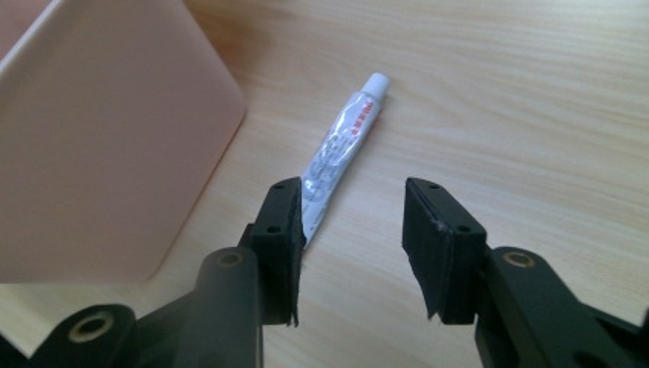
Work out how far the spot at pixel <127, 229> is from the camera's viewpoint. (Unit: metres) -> It's roughly 0.171 m from the lens.
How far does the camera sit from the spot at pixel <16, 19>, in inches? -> Around 9.4 in.
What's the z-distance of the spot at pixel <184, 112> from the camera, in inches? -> 7.0 in or so.
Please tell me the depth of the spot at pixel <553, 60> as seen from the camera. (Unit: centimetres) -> 20.4 cm.
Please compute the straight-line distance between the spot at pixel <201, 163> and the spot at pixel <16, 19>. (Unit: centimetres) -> ~18.2 cm
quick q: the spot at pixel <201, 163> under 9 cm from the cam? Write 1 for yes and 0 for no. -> 0
